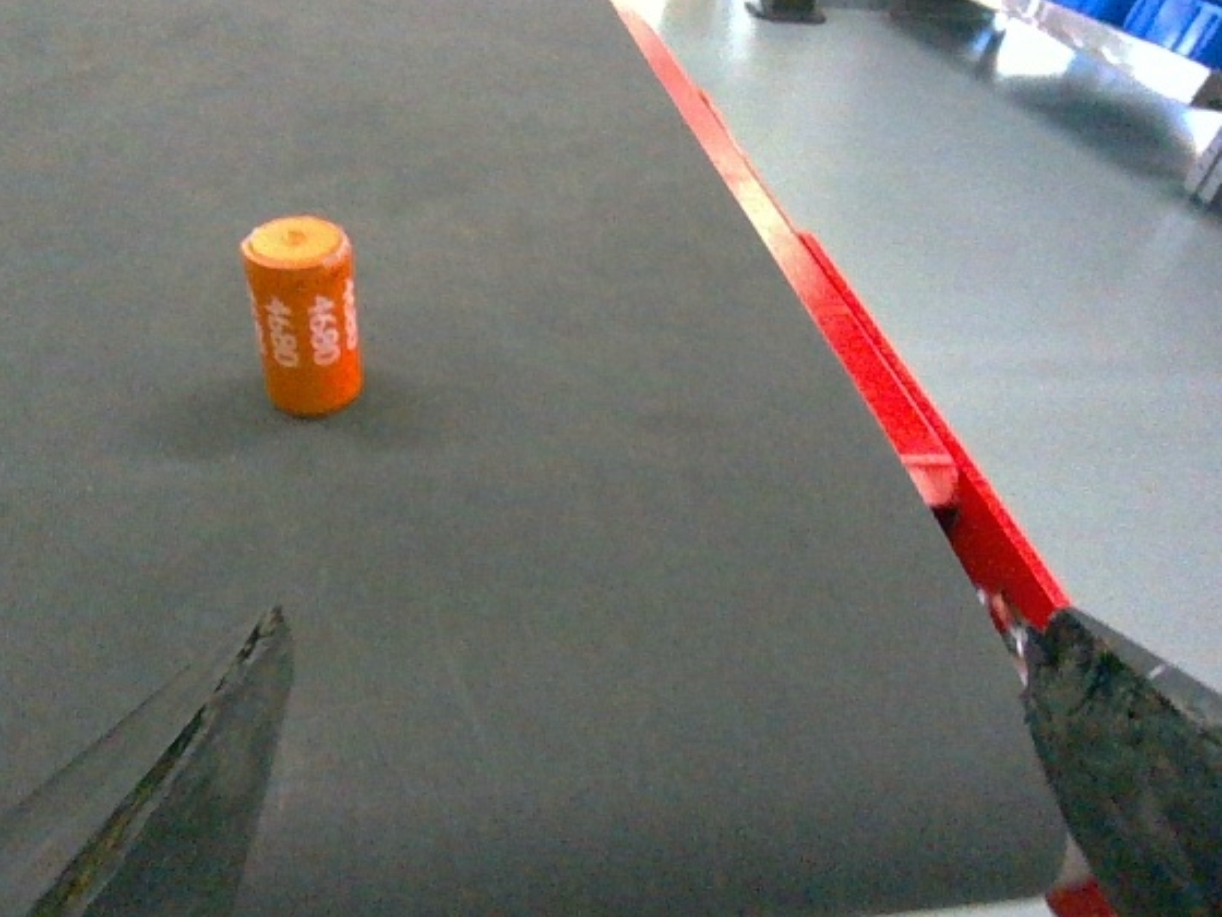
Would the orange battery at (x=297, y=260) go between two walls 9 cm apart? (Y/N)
Y
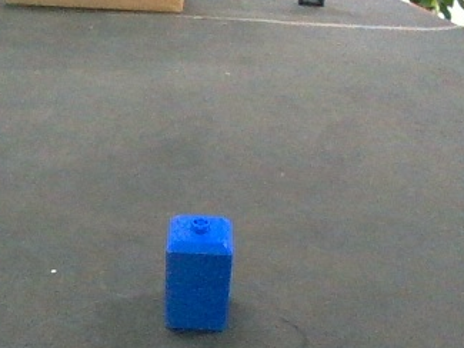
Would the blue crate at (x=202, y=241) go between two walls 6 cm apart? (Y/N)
Y
